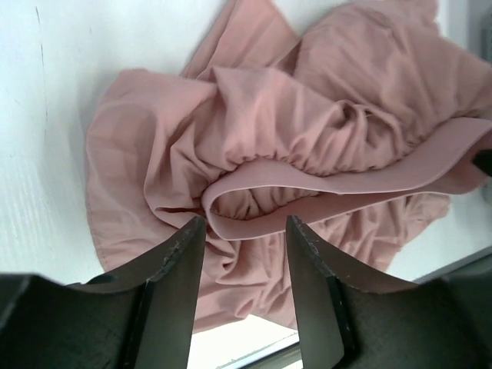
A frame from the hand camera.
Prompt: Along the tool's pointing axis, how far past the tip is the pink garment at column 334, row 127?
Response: 10.2 centimeters.

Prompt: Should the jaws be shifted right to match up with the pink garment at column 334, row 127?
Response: Yes.

